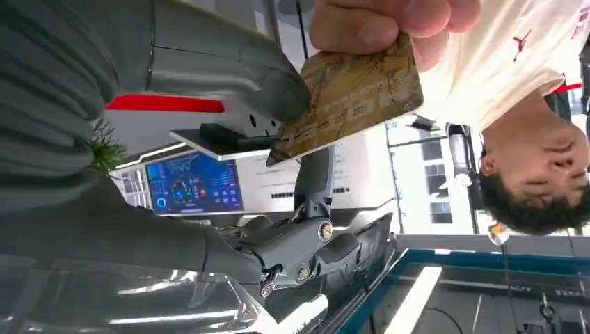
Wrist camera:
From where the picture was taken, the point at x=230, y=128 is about 1108 millimetres away.
